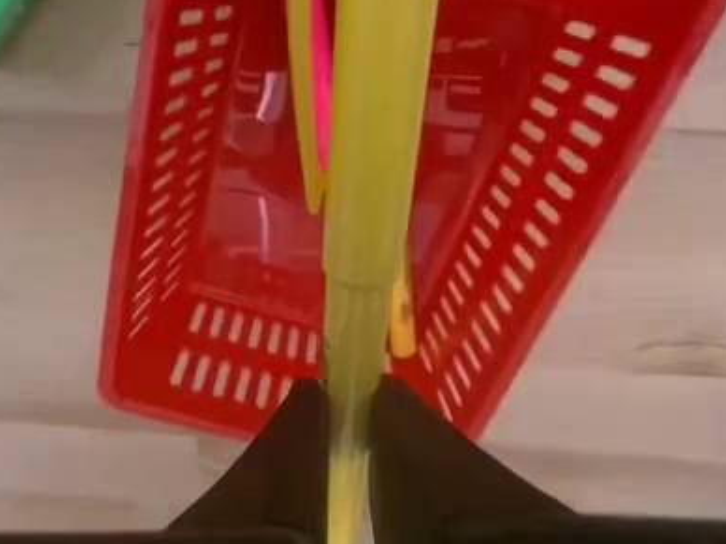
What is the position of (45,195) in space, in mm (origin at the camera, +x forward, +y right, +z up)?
(202, -112, 27)

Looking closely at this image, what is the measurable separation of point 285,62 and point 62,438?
19.1 centimetres

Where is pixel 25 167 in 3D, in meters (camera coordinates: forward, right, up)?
(0.197, -0.117, 0.037)

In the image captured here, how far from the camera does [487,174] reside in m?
0.202

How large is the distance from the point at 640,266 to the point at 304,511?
19.3 cm

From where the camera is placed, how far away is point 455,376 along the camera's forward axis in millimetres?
195

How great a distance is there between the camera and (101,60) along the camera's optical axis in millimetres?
183

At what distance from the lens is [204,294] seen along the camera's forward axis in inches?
8.46

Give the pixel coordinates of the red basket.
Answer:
[317, 73]

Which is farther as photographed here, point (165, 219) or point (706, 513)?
point (706, 513)

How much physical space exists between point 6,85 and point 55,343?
0.101m

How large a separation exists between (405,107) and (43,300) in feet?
0.658

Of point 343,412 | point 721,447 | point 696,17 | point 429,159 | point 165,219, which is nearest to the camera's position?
point 343,412

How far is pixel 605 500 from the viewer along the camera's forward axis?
0.276 meters

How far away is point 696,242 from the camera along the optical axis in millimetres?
219

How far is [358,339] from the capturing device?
9.0 centimetres

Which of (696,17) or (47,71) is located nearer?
(696,17)

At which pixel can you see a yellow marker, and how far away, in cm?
(377,131), 7.2 cm

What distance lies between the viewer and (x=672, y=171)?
0.679 feet
